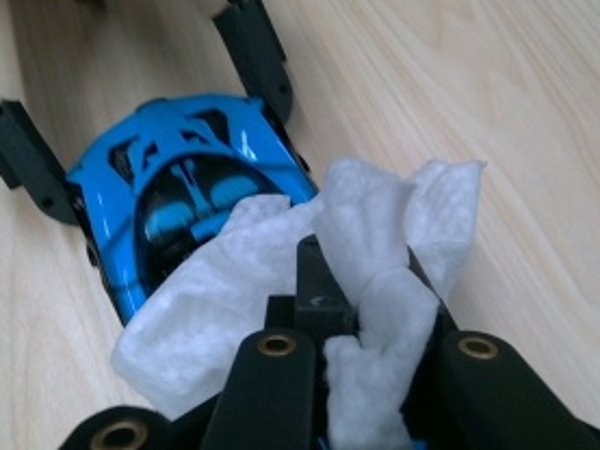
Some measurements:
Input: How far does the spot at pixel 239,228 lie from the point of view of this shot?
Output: 4.0 inches
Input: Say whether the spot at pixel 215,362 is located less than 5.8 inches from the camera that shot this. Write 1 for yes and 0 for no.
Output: 1
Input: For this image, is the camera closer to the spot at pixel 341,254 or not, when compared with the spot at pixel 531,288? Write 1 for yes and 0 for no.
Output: 1
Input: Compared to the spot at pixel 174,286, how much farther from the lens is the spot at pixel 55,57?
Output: 3.9 inches
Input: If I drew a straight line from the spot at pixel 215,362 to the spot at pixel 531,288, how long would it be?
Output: 4.3 inches
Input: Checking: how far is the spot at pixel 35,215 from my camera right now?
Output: 6.2 inches
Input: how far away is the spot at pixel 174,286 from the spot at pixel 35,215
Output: 3.8 inches
